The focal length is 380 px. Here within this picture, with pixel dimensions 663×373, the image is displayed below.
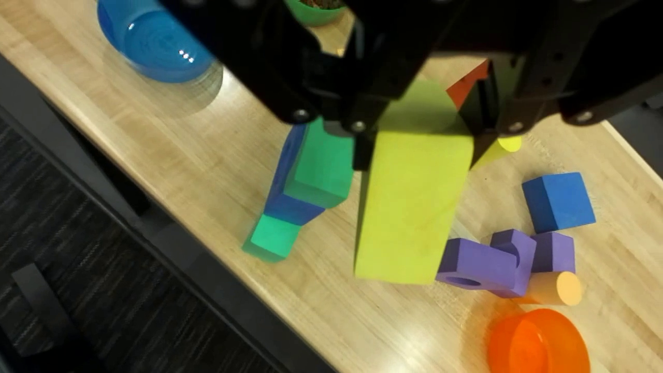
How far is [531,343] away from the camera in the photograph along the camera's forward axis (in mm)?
400

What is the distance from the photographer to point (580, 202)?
1.425ft

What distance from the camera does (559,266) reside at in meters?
0.400

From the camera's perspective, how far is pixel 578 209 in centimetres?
43.2

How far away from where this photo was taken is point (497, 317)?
40.8cm

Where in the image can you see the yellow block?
[409, 207]
